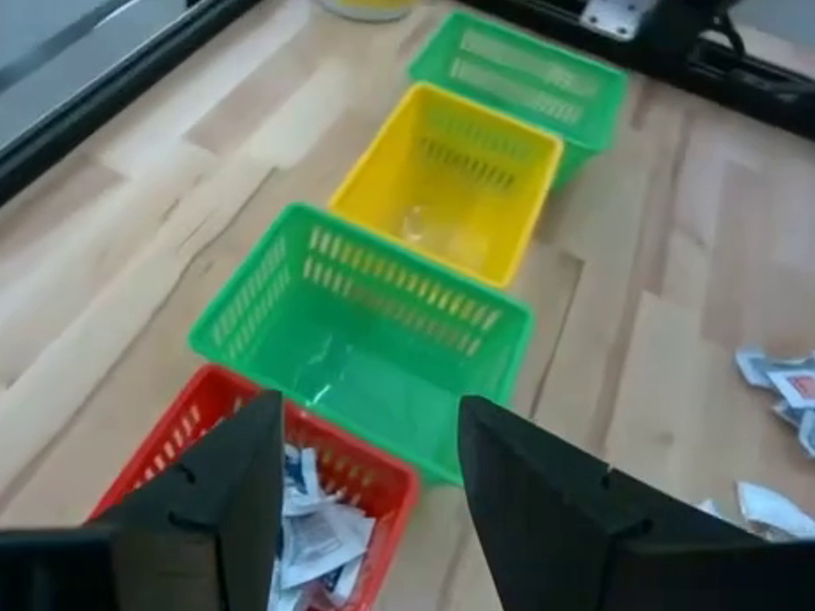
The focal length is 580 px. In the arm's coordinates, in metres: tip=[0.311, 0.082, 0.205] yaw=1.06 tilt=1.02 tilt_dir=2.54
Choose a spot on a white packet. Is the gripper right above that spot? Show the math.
White packet: pixel (324, 544)
Going straight down, the gripper lands at: (297, 601)
Offset right in the picture ≈ 0.010 m
Offset up in the picture ≈ 0.022 m
Picture right, in the arm's axes = (cos(yaw), sin(yaw)) = (cos(1.06), sin(1.06)) = (0.489, 0.872)
Picture up, in the arm's axes = (-sin(yaw), cos(yaw)) = (-0.872, 0.489)
Move = offset right · picture right + offset up · picture up = 0.010 · (0.489, 0.872) + 0.022 · (-0.872, 0.489) = (-0.014, 0.019) m
Target = tip + move = (0.311, 0.082) + (-0.014, 0.019) = (0.297, 0.101) m
Distance to move = √((-0.014)² + 0.019²) = 0.024 m
Lined up (within 0.02 m)? 0.024 ≥ 0.02, so no
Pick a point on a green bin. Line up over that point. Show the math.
Green bin: pixel (343, 320)
Going straight down, the gripper lands at: (297, 601)
Offset right in the picture ≈ 0.026 m
Offset up in the picture ≈ 0.168 m
Picture right, in the arm's axes = (cos(yaw), sin(yaw)) = (cos(1.06), sin(1.06)) = (0.489, 0.872)
Picture up, in the arm's axes = (-sin(yaw), cos(yaw)) = (-0.872, 0.489)
Move = offset right · picture right + offset up · picture up = 0.026 · (0.489, 0.872) + 0.168 · (-0.872, 0.489) = (-0.134, 0.105) m
Target = tip + move = (0.311, 0.082) + (-0.134, 0.105) = (0.177, 0.187) m
Distance to move = √((-0.134)² + 0.105²) = 0.170 m
Lined up already (within 0.02 m)? 0.170 ≥ 0.02, so no
